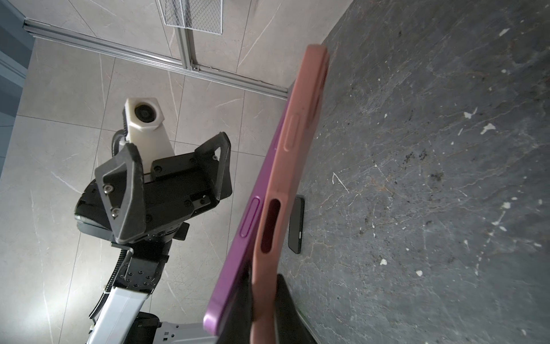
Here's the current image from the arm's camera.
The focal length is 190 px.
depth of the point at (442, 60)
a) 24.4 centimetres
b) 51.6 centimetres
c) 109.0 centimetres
a
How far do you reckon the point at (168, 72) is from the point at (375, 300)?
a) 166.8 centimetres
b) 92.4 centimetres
b
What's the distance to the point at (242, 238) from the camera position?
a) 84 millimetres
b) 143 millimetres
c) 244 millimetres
a
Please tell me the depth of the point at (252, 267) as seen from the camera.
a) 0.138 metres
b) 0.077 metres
b
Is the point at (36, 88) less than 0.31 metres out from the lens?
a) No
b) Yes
a
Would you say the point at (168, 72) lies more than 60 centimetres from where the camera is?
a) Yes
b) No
a
